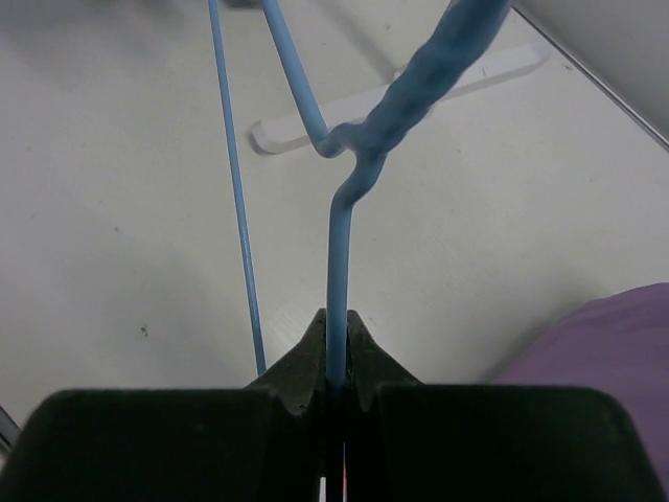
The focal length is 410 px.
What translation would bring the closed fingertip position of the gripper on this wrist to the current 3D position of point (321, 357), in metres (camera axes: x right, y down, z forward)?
(-0.002, 0.001, -0.051)

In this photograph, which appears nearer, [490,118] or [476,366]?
[476,366]

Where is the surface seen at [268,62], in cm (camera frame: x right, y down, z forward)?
(-7.8, -20.9, 44.5)

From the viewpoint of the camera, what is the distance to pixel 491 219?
1.443ft

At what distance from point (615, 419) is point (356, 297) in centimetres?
36.4

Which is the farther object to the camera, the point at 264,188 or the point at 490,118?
the point at 490,118

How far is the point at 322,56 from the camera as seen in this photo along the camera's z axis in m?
0.46

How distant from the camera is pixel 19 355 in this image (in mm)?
337

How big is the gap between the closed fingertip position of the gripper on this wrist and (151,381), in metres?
0.27

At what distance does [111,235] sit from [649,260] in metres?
0.57

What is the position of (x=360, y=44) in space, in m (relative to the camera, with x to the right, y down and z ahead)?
(0.024, -0.241, 0.470)

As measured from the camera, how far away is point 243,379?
1.179 ft

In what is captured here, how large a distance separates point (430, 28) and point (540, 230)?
27.3 cm

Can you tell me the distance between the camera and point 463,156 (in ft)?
1.49

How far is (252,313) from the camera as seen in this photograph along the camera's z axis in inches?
14.75

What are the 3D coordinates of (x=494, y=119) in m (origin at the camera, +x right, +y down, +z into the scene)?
(0.180, -0.155, 0.473)

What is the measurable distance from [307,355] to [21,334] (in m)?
0.36

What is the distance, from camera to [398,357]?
0.39 m

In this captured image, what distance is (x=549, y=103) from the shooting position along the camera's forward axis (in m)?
0.49

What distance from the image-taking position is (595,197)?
1.537 feet

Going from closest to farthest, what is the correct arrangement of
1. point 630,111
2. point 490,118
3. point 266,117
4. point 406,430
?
point 406,430 < point 266,117 < point 490,118 < point 630,111

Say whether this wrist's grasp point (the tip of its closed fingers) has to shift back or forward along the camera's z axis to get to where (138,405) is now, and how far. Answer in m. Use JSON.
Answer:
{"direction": "back", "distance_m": 0.115}

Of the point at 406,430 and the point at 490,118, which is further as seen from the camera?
the point at 490,118

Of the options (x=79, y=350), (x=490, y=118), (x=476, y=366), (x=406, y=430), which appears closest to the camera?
(x=406, y=430)

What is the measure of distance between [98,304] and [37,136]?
0.576ft

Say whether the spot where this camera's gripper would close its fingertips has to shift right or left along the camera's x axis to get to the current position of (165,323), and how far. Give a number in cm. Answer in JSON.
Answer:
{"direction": "left", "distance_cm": 15.1}

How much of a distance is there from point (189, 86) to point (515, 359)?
1.413 ft
